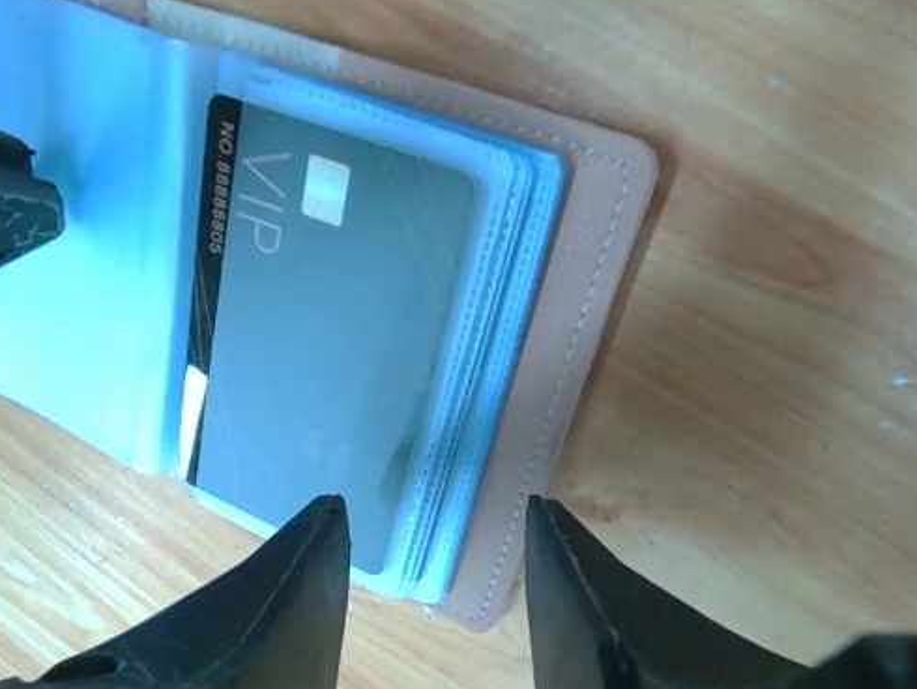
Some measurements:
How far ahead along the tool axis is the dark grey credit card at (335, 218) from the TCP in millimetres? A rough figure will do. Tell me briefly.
It's 38 millimeters.

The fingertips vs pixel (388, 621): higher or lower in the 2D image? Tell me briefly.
In the 2D image, the fingertips appear higher than pixel (388, 621).

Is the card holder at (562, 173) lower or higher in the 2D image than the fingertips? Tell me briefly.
The card holder at (562, 173) is higher in the 2D image.

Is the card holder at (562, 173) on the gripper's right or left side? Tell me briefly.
It's right for the card holder at (562, 173).

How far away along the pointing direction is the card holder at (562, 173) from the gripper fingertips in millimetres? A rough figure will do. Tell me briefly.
Around 35 millimeters forward.

